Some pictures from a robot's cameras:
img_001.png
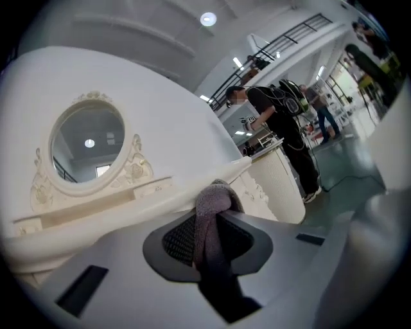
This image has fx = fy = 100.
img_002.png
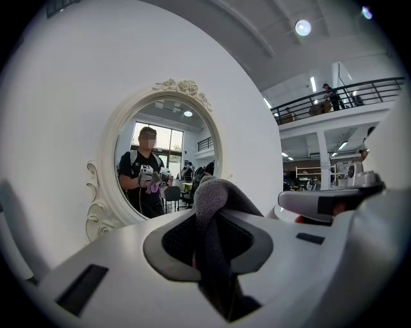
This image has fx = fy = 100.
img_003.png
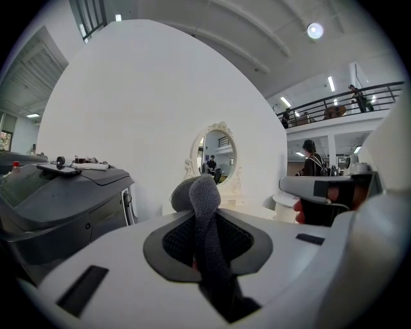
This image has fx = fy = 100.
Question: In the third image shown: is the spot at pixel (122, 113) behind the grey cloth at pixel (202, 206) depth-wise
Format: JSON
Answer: {"answer": true}

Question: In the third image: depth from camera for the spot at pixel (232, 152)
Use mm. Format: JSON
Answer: {"answer_mm": 1067}

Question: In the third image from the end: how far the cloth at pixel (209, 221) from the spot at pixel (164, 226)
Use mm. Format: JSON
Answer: {"answer_mm": 42}

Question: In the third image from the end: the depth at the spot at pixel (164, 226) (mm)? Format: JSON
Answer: {"answer_mm": 63}

